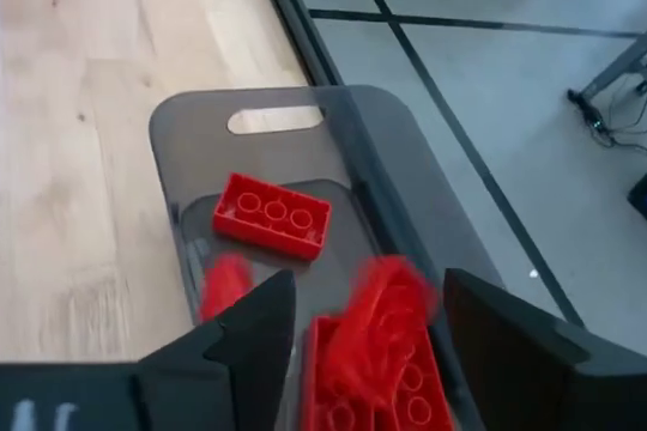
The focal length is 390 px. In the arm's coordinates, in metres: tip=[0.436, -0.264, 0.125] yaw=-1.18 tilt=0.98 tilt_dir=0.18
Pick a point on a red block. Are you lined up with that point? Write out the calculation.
Red block: pixel (266, 214)
Going straight down, the gripper lands at: (282, 373)
Offset right in the image ~ -0.022 m
Offset up in the image ~ 0.075 m
Image right, in the arm's axes = (cos(yaw), sin(yaw)) = (cos(-1.18), sin(-1.18)) = (0.381, -0.925)
Image up, in the arm's axes = (-sin(yaw), cos(yaw)) = (0.925, 0.381)
Move = offset right * image right + offset up * image up = -0.022 * (0.381, -0.925) + 0.075 * (0.925, 0.381) = (0.061, 0.049) m
Goal = tip + move = (0.436, -0.264) + (0.061, 0.049) = (0.497, -0.215) m
Distance to move = sqrt(0.061**2 + 0.049**2) = 0.078 m
Lined up (within 0.02 m)? 0.078 >= 0.02, so no
